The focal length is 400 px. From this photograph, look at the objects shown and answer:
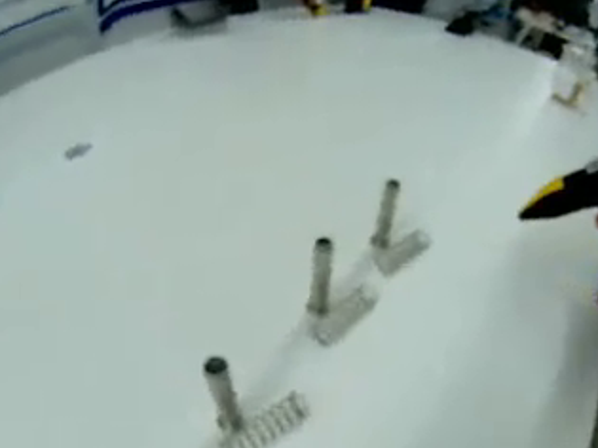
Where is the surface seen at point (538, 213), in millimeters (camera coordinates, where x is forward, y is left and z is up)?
(281, -187, 16)

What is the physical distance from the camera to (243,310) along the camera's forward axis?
10.50 inches

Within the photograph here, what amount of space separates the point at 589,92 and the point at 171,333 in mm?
1341

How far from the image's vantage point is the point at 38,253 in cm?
31.3

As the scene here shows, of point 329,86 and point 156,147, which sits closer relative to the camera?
point 156,147

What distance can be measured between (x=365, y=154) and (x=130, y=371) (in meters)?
0.329

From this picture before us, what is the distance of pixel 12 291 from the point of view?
0.909ft

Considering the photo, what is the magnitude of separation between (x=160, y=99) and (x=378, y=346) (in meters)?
0.514

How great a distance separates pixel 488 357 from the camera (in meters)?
0.237

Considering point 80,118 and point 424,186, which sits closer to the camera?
point 424,186

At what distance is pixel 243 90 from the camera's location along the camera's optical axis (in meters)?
0.607

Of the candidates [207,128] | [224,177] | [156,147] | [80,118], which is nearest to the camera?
[224,177]

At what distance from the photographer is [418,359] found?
237 mm

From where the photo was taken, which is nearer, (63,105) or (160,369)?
(160,369)

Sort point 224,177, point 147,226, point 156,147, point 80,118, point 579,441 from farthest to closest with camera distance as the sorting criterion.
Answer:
point 80,118
point 156,147
point 224,177
point 147,226
point 579,441

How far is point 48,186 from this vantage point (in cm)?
39.8

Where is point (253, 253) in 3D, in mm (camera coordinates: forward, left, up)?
(312, 35, -22)

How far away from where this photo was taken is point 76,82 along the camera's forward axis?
0.726 metres

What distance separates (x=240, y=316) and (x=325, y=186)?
0.171 meters

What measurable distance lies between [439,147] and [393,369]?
33.3 cm

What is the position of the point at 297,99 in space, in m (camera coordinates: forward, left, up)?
(0.575, 0.006, 0.184)

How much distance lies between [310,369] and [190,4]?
8.820ft

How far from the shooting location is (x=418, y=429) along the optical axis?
0.198 meters
